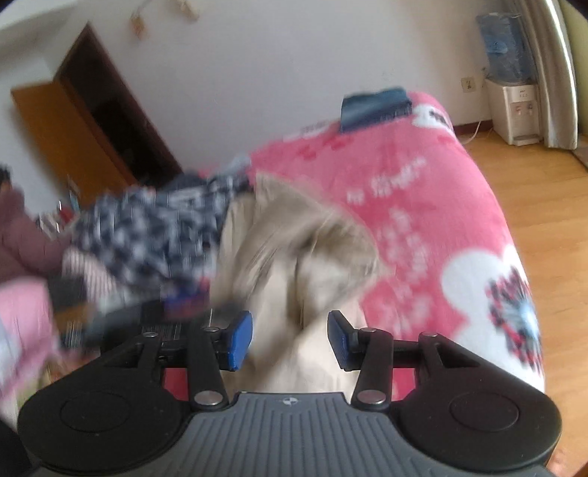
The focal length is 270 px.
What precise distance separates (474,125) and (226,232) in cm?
165.3

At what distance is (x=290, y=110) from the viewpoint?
1676 millimetres

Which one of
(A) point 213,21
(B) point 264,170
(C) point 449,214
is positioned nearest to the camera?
(C) point 449,214

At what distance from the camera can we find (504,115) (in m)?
1.109

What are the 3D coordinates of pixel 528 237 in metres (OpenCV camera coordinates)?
(0.884, -0.018, 0.776)

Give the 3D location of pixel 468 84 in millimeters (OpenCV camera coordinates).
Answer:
(1042, -937, 1241)

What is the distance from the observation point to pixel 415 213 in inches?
16.91

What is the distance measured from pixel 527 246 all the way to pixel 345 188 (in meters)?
0.769

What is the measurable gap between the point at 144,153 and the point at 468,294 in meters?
2.595

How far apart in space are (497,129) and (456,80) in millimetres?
393

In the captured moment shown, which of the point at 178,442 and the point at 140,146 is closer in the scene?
the point at 178,442

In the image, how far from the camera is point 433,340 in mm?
85

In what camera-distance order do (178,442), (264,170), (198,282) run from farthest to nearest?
(264,170)
(198,282)
(178,442)

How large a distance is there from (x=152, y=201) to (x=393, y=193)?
534 millimetres

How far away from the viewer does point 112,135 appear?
6.856 feet

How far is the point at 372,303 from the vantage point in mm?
354

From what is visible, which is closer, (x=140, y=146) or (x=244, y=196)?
(x=244, y=196)

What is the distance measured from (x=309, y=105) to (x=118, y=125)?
170.6 cm

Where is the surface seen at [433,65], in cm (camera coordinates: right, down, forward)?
(80.7, -101.4, 124.5)

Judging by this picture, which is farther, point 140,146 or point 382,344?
point 140,146

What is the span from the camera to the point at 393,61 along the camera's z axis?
4.279 feet

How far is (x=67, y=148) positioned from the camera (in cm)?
165.9

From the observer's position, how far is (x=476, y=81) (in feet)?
3.951
